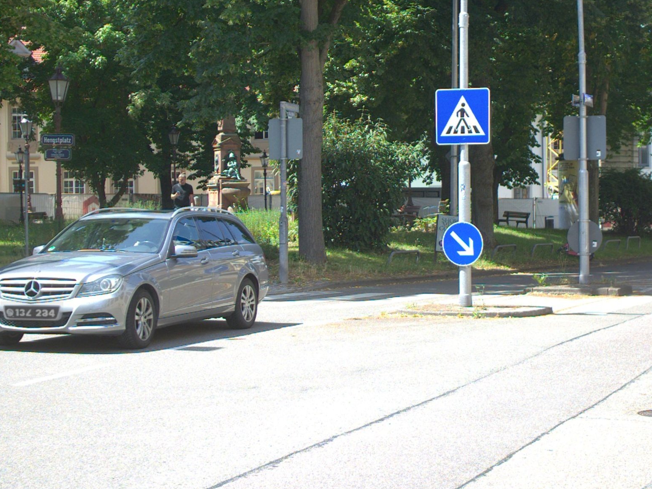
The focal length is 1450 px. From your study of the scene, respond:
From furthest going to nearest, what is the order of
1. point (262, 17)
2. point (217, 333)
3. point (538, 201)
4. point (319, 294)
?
point (538, 201) → point (262, 17) → point (319, 294) → point (217, 333)

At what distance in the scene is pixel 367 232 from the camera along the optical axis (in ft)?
115

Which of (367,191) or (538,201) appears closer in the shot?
(367,191)

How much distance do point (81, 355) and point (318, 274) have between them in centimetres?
1376

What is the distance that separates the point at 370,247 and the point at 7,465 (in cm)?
2683

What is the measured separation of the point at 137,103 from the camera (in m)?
58.8

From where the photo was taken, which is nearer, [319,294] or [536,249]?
[319,294]

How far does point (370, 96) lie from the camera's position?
3671 cm

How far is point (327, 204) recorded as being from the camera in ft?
95.4

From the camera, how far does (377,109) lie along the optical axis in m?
39.3

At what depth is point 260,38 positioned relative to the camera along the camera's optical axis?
2807 centimetres

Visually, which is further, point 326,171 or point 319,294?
point 326,171

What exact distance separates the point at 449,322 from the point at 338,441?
28.0ft

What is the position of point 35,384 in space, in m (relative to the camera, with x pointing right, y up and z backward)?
(-2.36, -1.13, -11.76)

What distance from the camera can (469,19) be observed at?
3361cm

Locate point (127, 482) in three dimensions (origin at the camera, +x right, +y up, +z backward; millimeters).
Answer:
(-1085, -1290, -7914)

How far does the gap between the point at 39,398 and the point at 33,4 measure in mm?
20052

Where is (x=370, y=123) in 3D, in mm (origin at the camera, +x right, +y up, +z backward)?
(1207, 3275, -39331)

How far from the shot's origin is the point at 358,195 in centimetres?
3449

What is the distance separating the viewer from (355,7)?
94.9 ft

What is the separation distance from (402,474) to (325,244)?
21103 mm

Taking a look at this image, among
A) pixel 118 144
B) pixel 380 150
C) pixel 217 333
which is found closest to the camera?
pixel 217 333

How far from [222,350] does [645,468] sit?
6481mm
